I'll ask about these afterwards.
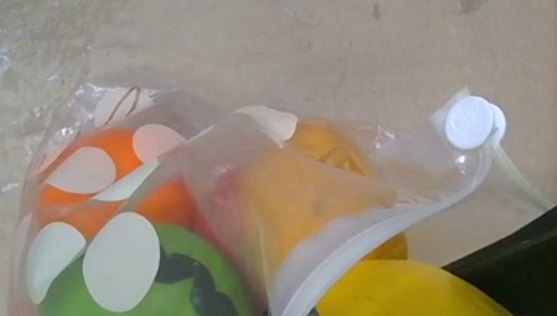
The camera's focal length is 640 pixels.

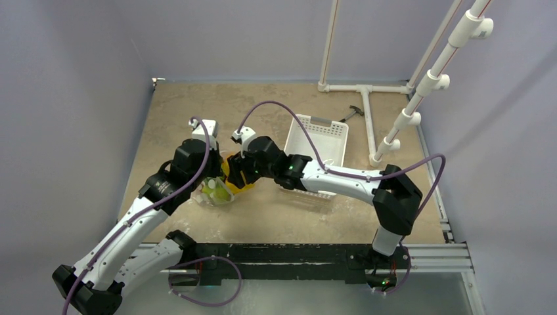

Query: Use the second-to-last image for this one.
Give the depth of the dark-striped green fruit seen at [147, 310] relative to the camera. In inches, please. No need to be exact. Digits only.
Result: 8
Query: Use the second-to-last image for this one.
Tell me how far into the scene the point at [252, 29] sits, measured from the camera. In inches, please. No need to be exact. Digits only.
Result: 15
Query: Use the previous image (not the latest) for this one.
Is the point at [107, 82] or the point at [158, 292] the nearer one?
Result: point at [158, 292]
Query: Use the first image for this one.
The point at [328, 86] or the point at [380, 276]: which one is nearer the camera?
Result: point at [380, 276]
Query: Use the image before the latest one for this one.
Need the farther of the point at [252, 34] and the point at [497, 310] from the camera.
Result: point at [252, 34]
